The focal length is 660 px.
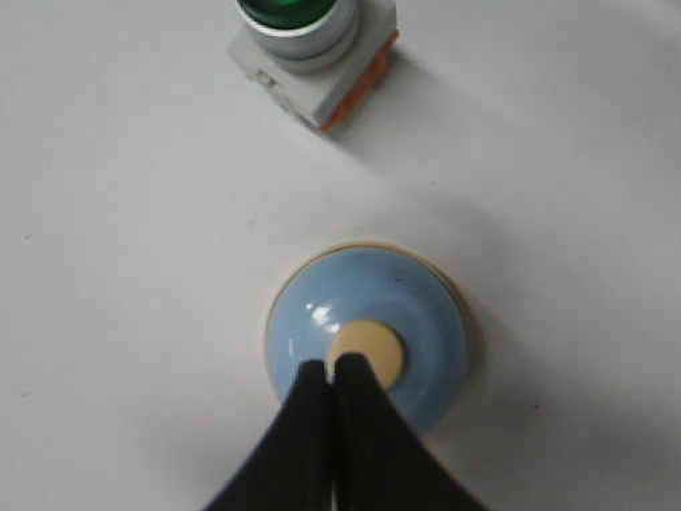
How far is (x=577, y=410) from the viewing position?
0.21 m

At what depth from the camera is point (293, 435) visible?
3.44 inches

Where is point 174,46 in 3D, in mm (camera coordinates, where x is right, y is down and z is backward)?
(-56, -70, -218)

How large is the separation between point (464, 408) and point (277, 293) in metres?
0.07

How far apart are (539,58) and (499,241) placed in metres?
0.06

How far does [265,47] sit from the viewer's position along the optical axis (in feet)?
0.49

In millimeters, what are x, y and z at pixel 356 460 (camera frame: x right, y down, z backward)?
(2, 25, -82)

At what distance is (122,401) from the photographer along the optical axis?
218 millimetres

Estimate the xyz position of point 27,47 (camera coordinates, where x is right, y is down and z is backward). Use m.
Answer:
(-0.106, -0.070, -0.220)

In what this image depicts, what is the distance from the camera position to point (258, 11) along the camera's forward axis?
0.14 metres

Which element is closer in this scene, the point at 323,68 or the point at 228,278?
the point at 323,68

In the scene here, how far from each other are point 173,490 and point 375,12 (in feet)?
0.52

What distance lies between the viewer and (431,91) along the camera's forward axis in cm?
21.4

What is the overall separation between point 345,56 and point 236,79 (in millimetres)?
65

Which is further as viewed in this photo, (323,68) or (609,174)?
(609,174)

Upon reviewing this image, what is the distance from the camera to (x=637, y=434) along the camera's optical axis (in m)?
0.21

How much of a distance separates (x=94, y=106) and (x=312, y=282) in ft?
0.33

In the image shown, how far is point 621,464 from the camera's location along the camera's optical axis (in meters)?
0.21

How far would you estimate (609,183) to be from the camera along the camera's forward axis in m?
0.21

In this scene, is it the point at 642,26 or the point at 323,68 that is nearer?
the point at 323,68

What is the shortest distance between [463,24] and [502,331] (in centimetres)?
10.0
